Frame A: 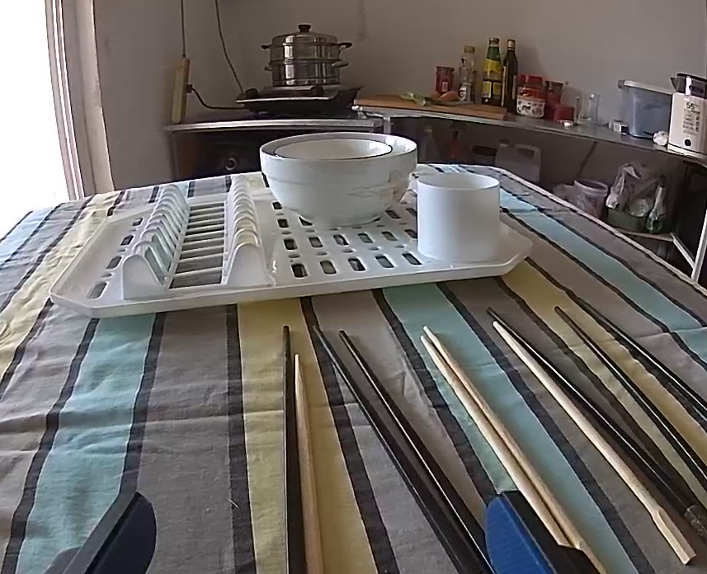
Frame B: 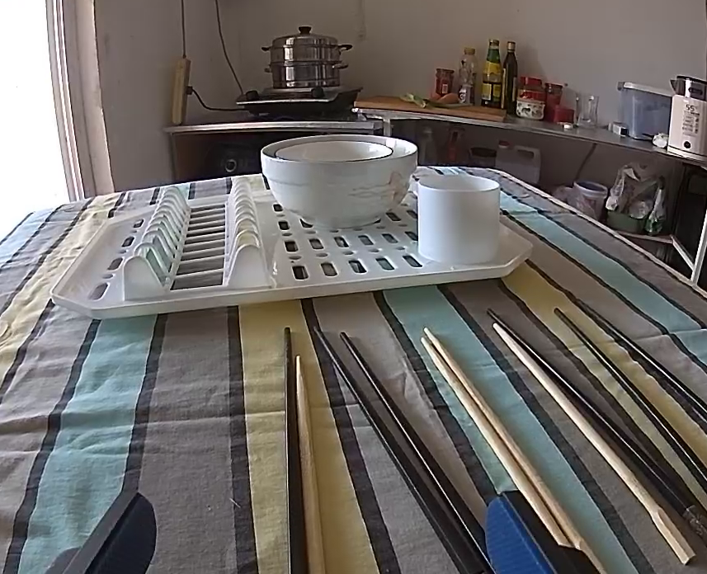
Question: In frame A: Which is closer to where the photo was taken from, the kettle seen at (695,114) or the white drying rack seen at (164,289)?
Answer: the white drying rack

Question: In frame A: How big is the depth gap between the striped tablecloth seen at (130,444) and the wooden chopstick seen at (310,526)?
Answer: By about 4.1 cm.

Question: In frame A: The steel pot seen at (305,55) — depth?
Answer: Its depth is about 155.1 cm.

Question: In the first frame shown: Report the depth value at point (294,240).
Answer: It's about 46.4 cm away.

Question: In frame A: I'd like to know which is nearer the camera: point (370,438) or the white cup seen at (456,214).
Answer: That would be point (370,438).

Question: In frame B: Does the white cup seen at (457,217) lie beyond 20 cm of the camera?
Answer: yes

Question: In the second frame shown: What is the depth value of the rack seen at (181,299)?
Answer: Roughly 33.0 cm.

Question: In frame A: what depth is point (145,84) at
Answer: Looks like 145.3 cm.

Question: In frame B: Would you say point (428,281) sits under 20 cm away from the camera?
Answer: no

